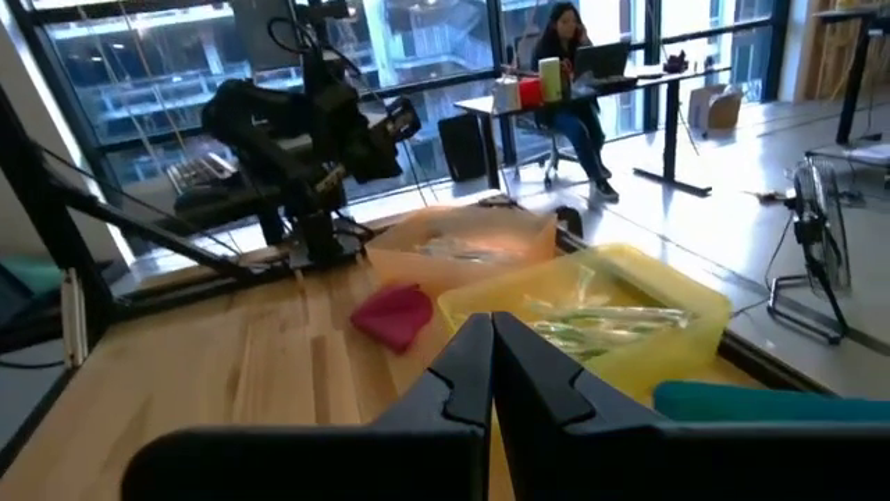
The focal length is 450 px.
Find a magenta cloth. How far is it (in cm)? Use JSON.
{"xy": [394, 313], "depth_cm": 61.0}
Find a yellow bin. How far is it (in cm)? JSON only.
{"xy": [632, 280], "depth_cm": 56.4}
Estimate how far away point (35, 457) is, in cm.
47.0
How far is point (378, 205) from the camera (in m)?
3.754
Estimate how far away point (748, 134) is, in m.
4.273
